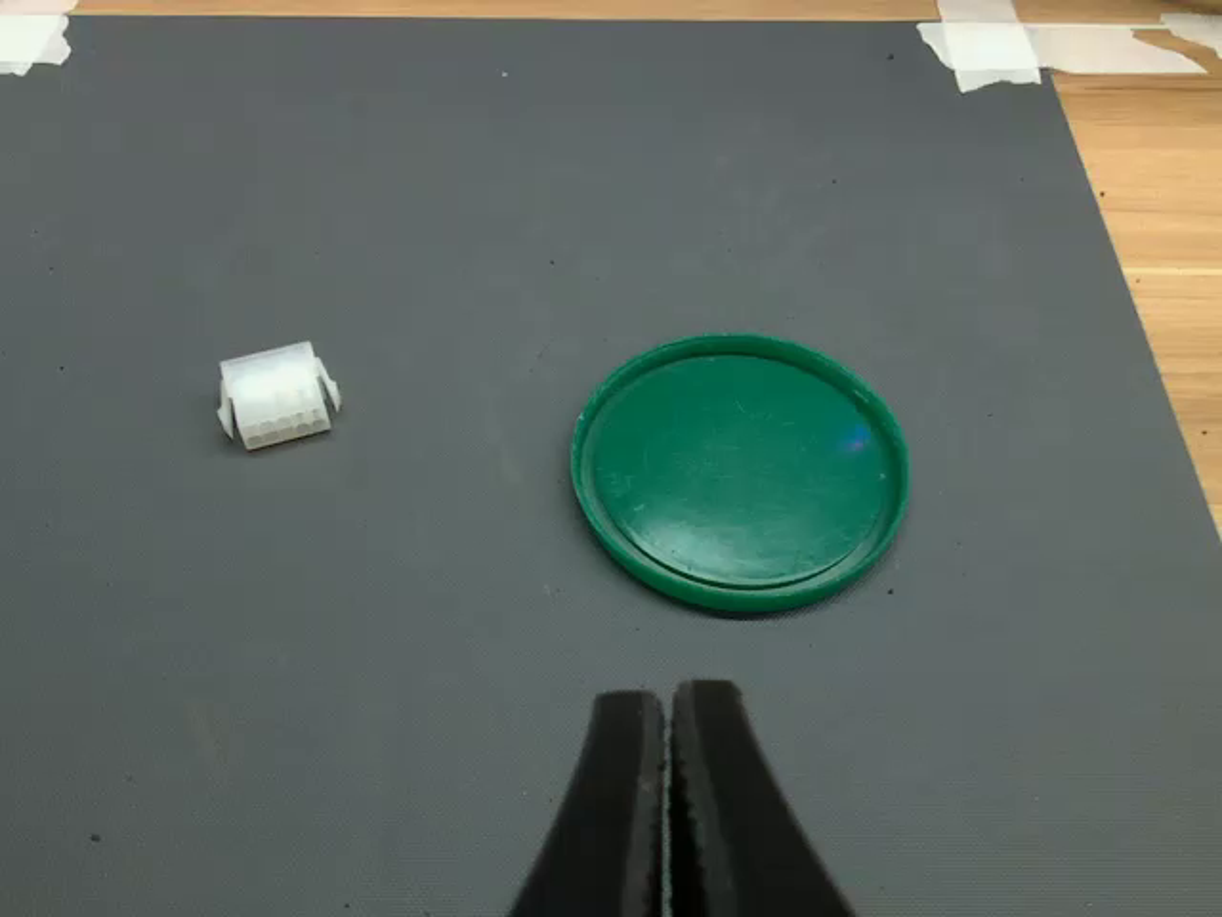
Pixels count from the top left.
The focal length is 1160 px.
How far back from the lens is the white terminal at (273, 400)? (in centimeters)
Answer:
about 30.9 cm
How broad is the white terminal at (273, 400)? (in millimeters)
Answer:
about 31 mm
